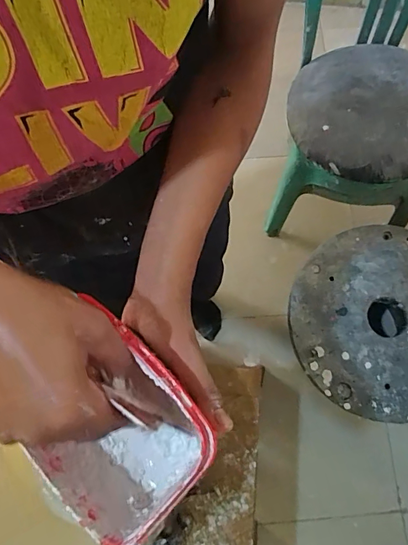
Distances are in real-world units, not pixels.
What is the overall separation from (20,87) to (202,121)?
17.2 cm

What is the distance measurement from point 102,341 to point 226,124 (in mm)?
220

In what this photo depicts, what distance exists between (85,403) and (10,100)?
0.179 m

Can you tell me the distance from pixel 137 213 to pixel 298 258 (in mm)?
1075

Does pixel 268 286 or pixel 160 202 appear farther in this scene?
pixel 268 286

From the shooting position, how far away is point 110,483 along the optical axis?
0.327 metres

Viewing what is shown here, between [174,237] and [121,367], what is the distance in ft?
0.416

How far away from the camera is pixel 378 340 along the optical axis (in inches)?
40.12

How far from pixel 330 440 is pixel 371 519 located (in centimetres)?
23.5

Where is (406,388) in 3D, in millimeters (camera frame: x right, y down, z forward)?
(495, 280, 980)

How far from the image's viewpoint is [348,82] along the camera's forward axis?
0.923m

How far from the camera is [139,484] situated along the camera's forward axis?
0.343 meters

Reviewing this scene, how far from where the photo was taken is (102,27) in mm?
222

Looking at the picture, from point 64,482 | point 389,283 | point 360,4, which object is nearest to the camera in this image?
point 64,482

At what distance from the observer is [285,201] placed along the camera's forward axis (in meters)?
1.174

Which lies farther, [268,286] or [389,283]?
[268,286]

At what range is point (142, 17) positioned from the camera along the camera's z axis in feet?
0.729

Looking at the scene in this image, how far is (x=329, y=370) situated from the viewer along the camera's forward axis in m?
0.996

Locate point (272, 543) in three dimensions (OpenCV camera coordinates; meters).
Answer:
(0.200, 0.773, 1.217)

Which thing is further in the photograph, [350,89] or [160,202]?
[350,89]

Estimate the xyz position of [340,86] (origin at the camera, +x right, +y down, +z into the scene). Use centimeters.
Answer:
(32.4, -44.2, 92.7)

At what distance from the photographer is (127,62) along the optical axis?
0.807 ft

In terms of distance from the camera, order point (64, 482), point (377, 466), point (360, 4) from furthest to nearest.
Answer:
point (360, 4)
point (377, 466)
point (64, 482)
